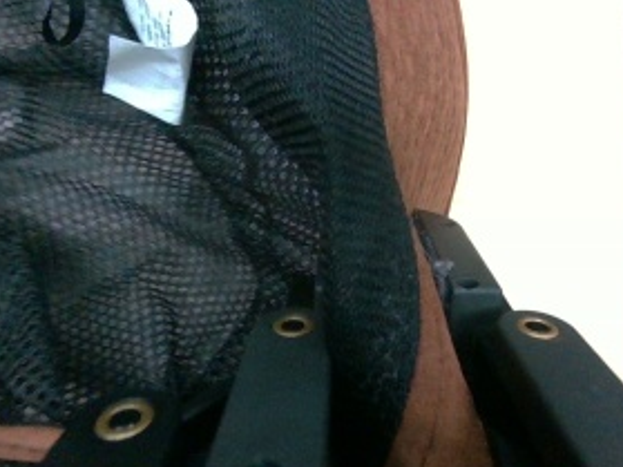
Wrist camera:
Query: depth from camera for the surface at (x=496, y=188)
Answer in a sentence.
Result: The camera sees the surface at (x=496, y=188) at a depth of 0.200 m.
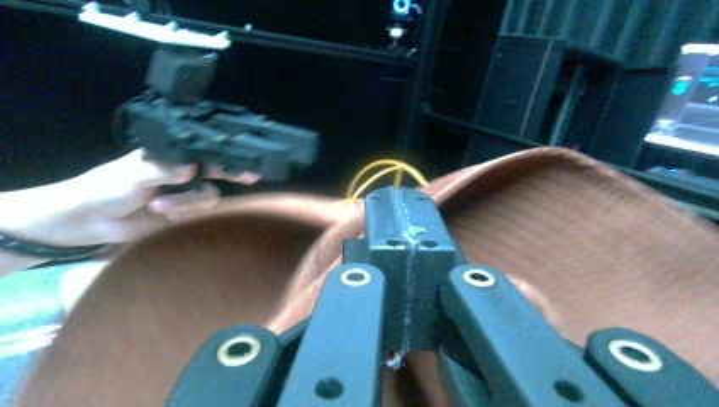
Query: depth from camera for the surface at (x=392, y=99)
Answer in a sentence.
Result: The camera sees the surface at (x=392, y=99) at a depth of 1.607 m.
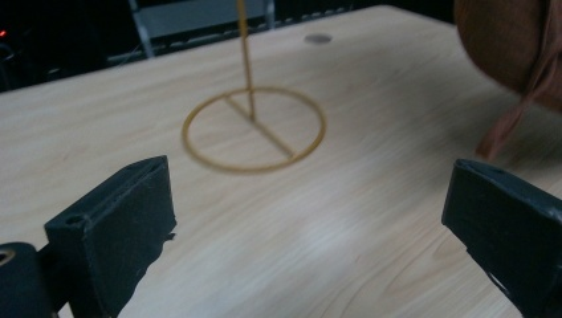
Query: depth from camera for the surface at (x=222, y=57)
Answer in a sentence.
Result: The camera sees the surface at (x=222, y=57) at a depth of 0.474 m.
